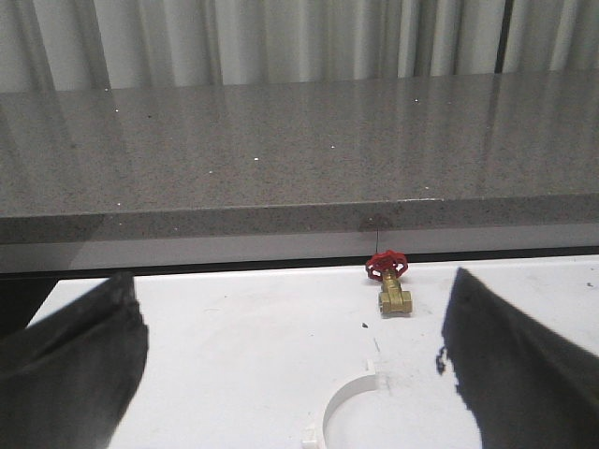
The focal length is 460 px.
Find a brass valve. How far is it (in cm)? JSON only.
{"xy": [394, 299], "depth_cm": 51.5}
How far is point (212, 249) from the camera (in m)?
0.60
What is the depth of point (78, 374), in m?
0.08
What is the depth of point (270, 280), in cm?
58.8
